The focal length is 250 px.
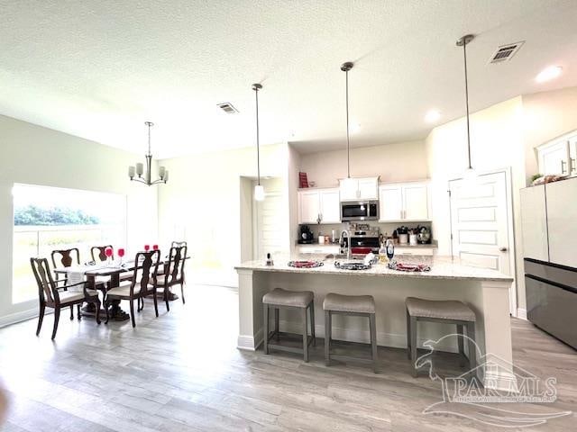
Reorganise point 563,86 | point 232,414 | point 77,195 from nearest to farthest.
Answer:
point 232,414, point 563,86, point 77,195

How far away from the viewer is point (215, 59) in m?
2.38

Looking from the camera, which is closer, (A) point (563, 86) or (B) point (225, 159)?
(A) point (563, 86)

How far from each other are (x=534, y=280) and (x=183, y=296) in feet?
16.2

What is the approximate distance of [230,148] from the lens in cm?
529

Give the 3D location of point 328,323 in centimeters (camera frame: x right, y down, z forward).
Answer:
(37, 98, 231)

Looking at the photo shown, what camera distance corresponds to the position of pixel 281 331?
3.06 meters

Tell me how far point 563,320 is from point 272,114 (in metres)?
4.10

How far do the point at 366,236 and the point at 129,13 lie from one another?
15.2 feet

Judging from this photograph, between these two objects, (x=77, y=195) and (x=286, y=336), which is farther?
(x=77, y=195)

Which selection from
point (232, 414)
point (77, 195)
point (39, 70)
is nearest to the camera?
point (232, 414)

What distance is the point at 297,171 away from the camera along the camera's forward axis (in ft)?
17.9

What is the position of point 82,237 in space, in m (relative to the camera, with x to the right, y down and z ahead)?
(-3.79, 0.39, 4.66)

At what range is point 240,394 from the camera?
2.00 metres

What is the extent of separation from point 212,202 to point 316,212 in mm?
2265

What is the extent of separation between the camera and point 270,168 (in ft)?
16.6

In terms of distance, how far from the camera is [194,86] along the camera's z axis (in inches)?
111

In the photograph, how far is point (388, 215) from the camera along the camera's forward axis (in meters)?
4.84

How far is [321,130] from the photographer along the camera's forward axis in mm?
4266

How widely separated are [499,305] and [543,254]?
154 centimetres

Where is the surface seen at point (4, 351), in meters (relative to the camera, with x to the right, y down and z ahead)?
(-3.06, 1.46, 2.73)

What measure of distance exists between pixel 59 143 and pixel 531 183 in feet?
22.6
